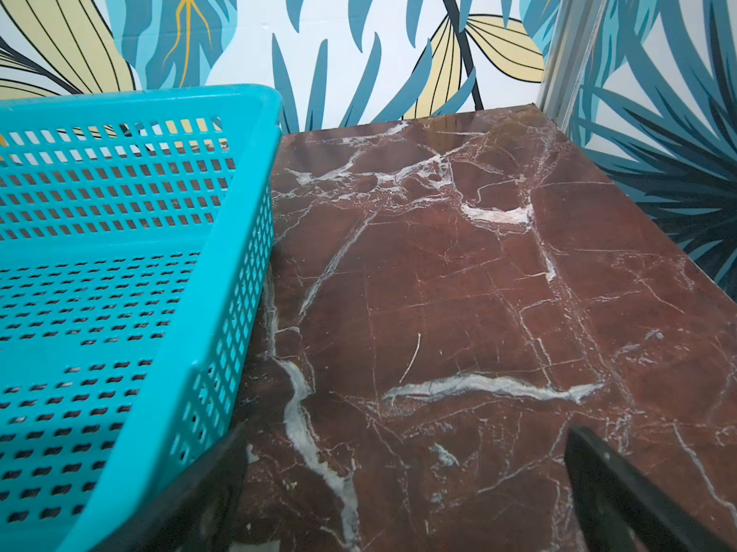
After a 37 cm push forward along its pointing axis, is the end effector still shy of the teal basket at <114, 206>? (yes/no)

no

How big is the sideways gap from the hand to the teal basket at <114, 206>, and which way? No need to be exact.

0.24 m to the left, roughly.

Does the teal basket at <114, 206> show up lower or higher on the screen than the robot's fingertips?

The teal basket at <114, 206> is higher in the picture.

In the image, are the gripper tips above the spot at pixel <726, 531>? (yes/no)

Yes.

